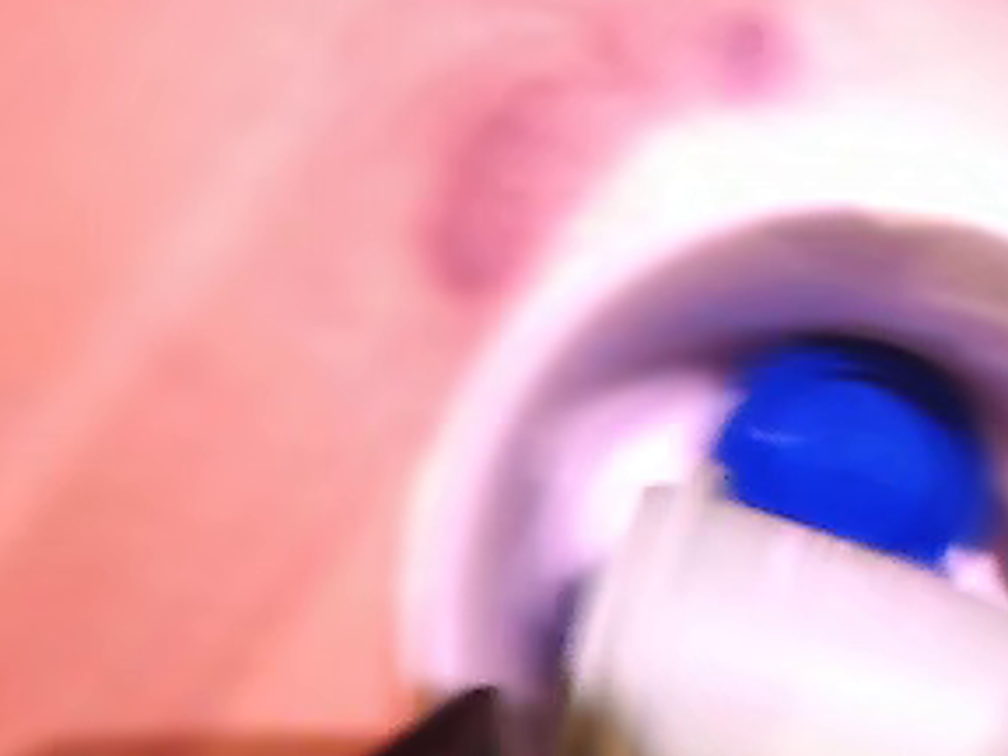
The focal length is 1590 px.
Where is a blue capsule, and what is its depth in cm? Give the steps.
Location: (852, 446)
Edge pixels: (739, 403), (993, 493)
Size in pixels = √((993 - 739)² + (493 - 403)²) = 269 px
True size ≈ 3.6 cm
Depth = focal length · true size / size in pixels = 1590 · 3.6 / 269 = 21.3 cm
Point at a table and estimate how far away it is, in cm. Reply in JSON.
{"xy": [26, 57], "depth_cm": 22.8}
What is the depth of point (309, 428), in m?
0.22
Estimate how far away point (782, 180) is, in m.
0.23
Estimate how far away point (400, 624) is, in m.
0.22
